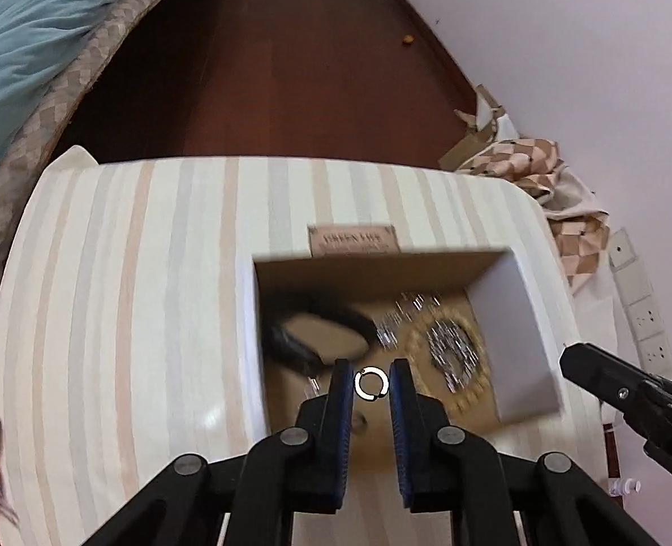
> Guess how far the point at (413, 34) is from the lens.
55.6 inches
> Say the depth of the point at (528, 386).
8.0 inches
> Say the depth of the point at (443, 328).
10.1 inches
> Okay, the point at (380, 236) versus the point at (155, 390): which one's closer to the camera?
The point at (155, 390)
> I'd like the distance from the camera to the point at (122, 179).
10.7 inches
